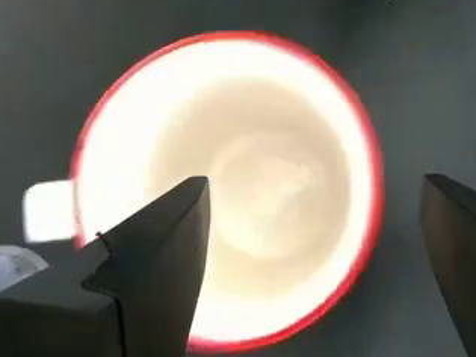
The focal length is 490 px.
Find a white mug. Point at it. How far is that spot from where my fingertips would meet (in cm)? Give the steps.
Where the fingertips would meet: pixel (313, 195), depth ≈ 10.9 cm
White mug: pixel (231, 109), depth ≈ 15.4 cm
Ahead = object depth − fingertip depth = 15.4 − 10.9 = 4.5 cm
Right of the fingertips ≈ -2.1 cm
Down from the fingertips ≈ -1.9 cm
Distance = √(ahead² + right² + down²) = √(4.5² + (-2.1)² + (-1.9)²) = 5.3 cm
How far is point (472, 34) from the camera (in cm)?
23.7
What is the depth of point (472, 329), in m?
0.084
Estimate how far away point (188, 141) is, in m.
0.154
